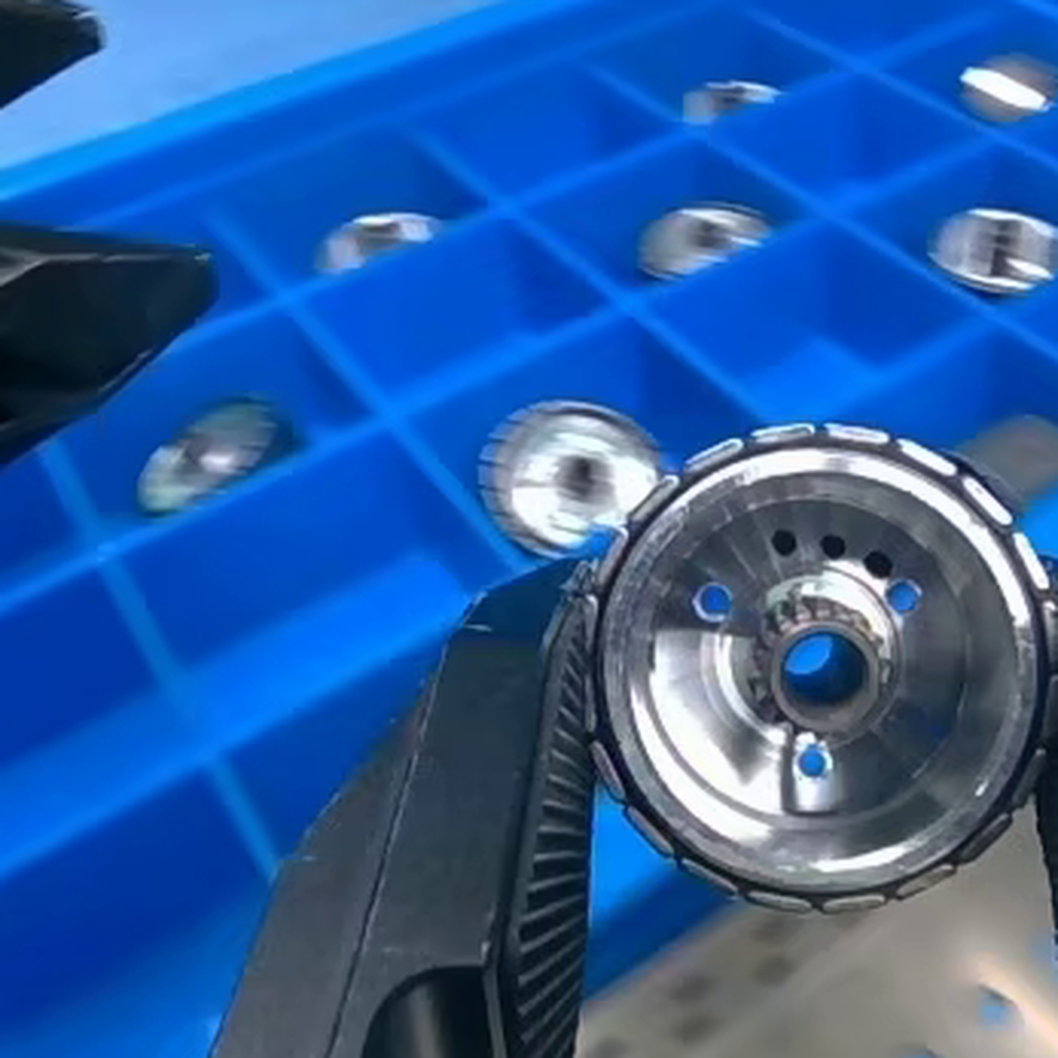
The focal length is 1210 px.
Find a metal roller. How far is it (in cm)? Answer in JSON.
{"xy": [815, 660], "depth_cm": 9.1}
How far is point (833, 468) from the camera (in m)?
0.090
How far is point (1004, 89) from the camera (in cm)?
32.8
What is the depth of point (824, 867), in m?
0.086
